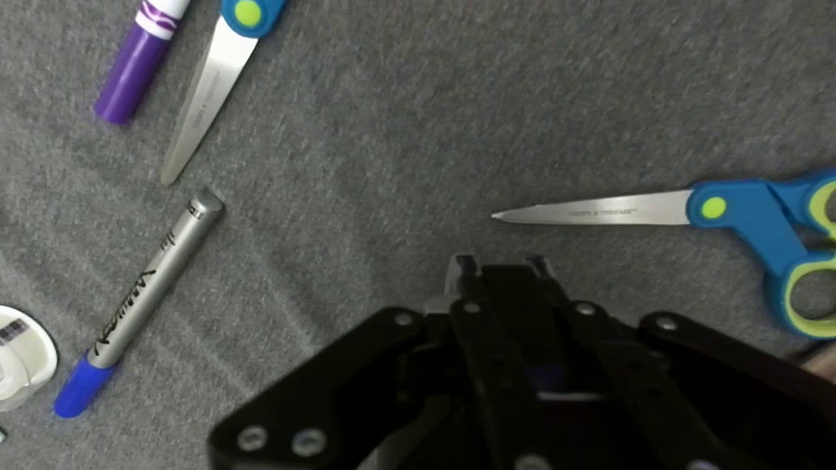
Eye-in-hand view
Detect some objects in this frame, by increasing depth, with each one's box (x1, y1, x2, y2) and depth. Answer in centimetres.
blue scissors: [161, 0, 286, 185], 19.3 cm
purple marker: [94, 0, 190, 125], 20.0 cm
blue scissors: [492, 169, 836, 339], 20.7 cm
silver marker: [54, 189, 223, 417], 23.3 cm

